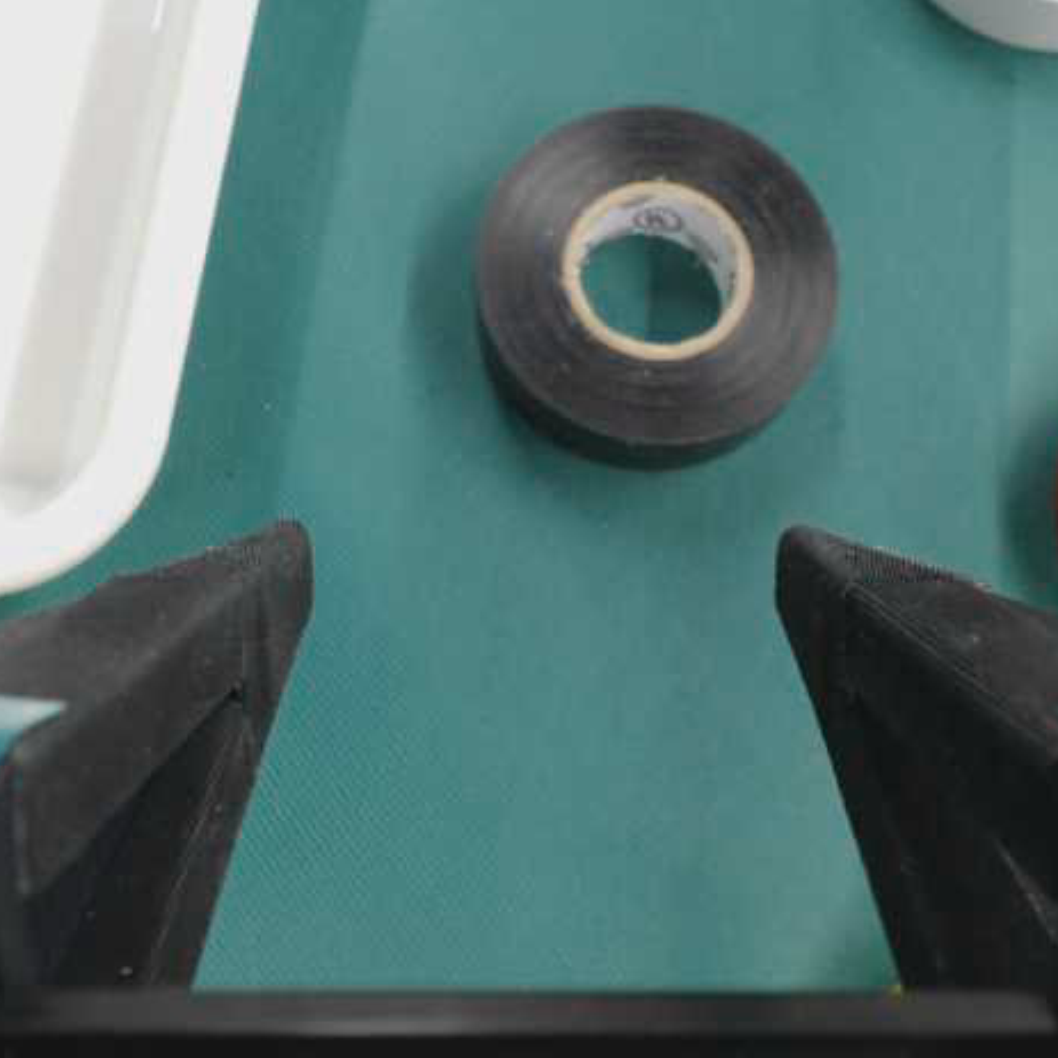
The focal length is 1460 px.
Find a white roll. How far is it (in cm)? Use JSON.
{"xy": [1029, 5], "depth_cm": 30.3}
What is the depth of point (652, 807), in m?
0.27
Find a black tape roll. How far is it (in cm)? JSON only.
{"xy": [679, 177], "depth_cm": 28.4}
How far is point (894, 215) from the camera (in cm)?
30.4
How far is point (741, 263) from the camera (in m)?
0.28
